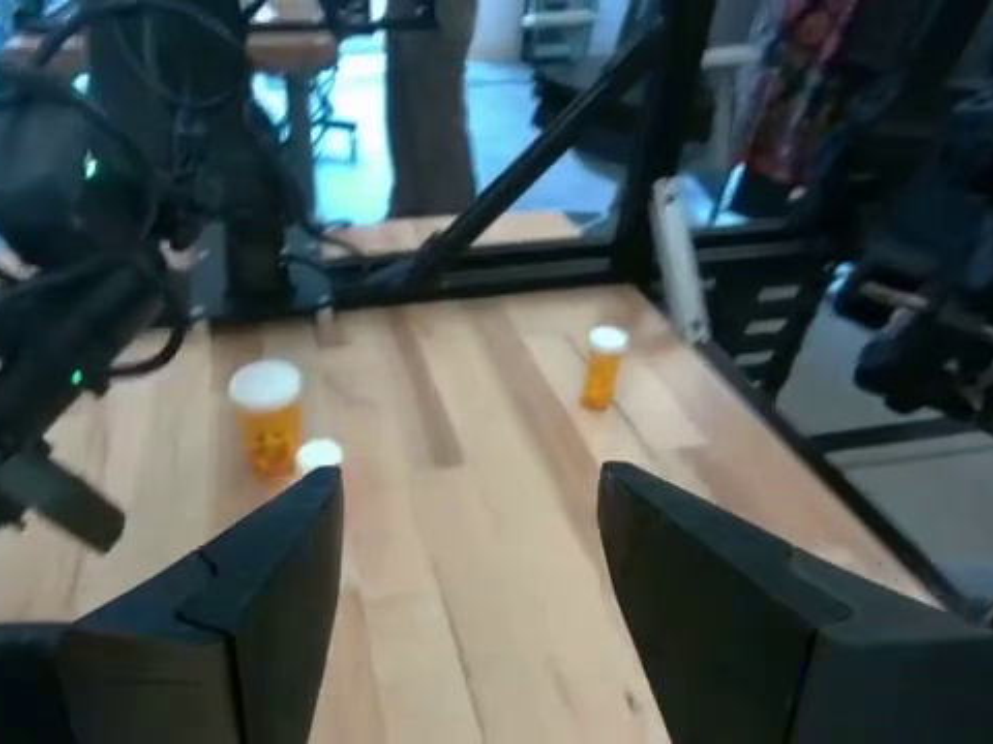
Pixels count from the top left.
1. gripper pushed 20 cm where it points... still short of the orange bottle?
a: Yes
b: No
a
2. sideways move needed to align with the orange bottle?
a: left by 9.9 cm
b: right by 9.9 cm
a
